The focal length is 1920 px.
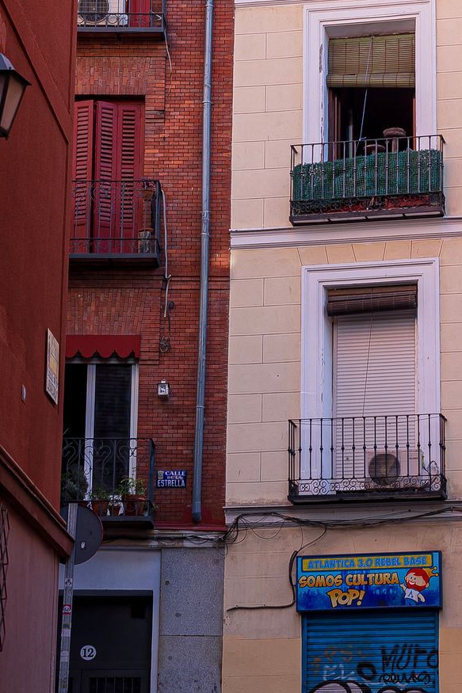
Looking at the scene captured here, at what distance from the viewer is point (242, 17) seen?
2635cm

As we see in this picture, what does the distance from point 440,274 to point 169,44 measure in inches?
201

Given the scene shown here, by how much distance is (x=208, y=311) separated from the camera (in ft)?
83.5

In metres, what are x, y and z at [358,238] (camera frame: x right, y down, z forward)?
(1.67, -1.41, 25.08)

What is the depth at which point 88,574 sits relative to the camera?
24.8 meters

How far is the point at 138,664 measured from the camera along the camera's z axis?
24.6 m

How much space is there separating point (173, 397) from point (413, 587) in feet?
13.5

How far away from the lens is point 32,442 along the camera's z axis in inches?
729

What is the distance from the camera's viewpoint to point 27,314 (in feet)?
60.1

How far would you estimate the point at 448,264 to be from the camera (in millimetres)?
24671

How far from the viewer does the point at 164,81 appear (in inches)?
1039

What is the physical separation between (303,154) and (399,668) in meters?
6.90

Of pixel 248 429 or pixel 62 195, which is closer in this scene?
pixel 62 195

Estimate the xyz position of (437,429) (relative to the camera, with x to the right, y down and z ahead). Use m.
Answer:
(2.60, 1.05, 24.07)

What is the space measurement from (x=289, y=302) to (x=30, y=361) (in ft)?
23.6

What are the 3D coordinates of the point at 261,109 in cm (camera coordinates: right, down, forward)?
(41, -320, 2591)

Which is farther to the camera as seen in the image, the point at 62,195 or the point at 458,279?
the point at 458,279

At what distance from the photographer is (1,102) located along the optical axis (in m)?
11.5

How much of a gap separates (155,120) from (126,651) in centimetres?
714

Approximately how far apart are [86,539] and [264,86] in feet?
32.2
